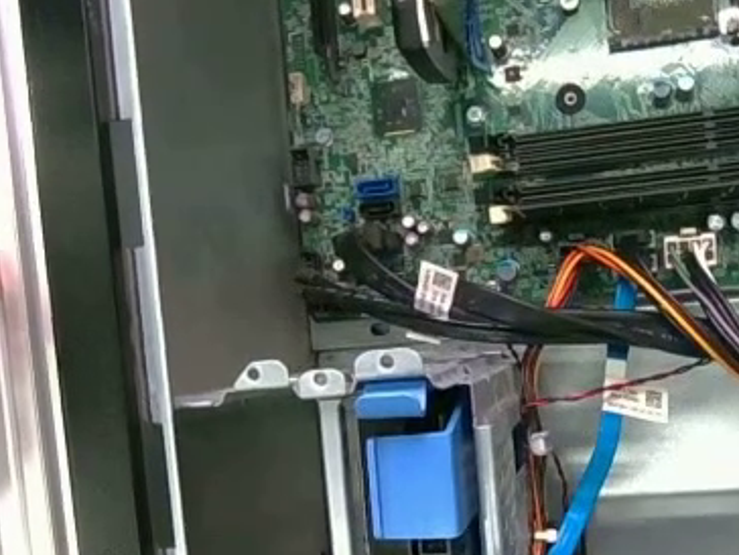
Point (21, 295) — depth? Close to 42.7 centimeters.
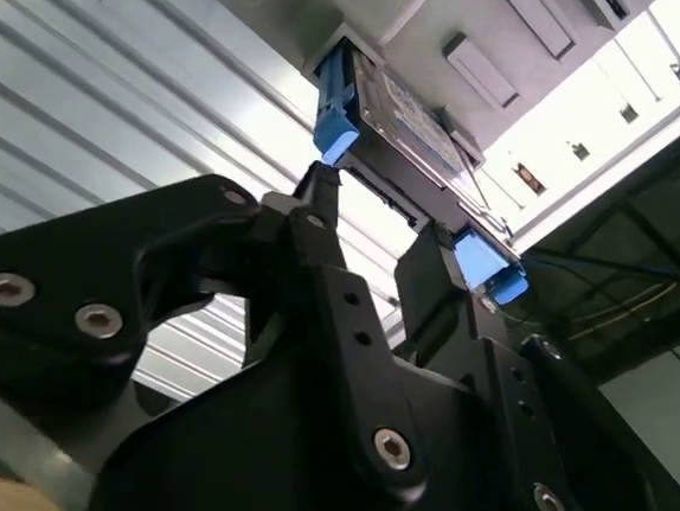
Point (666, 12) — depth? Close to 29.1 centimeters.
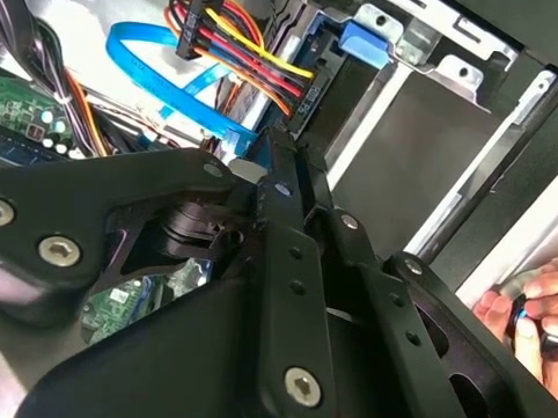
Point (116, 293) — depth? Close to 37.1 centimeters.
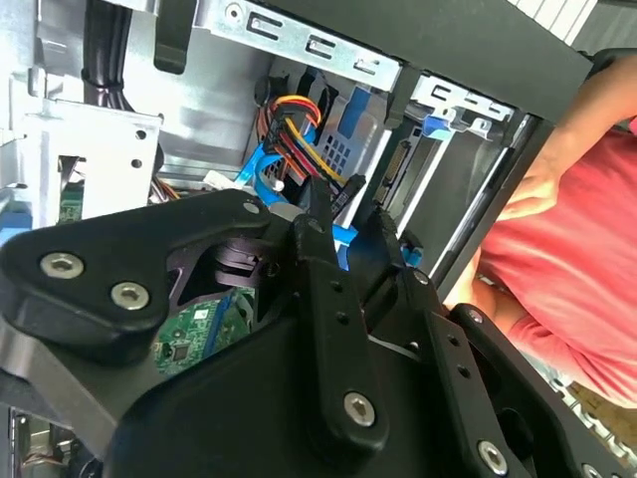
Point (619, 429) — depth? Close to 209.5 centimeters.
